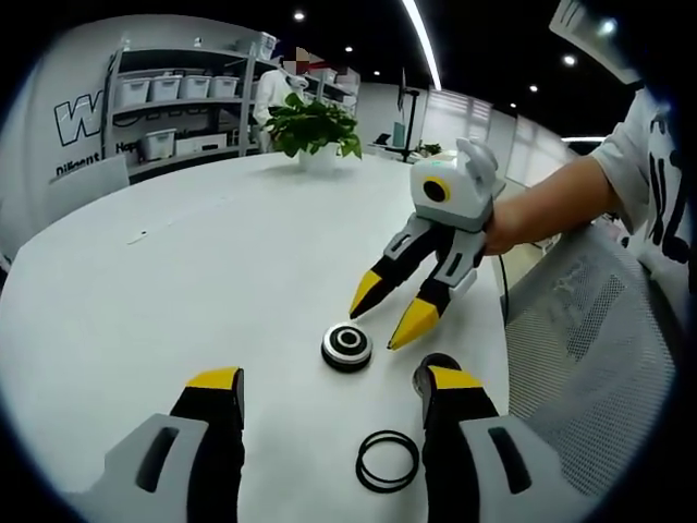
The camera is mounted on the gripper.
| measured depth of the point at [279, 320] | 213 millimetres |
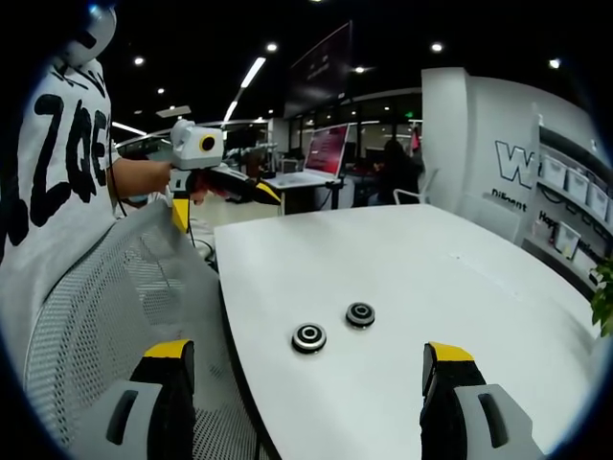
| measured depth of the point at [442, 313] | 283 millimetres |
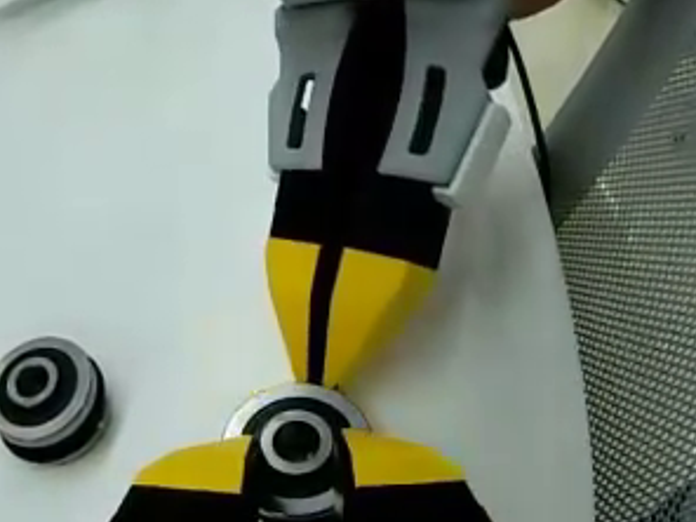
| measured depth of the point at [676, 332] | 163 millimetres |
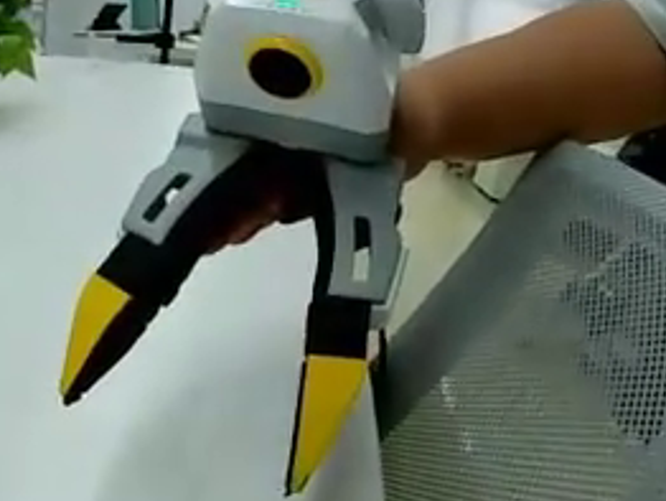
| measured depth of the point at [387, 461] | 297 millimetres |
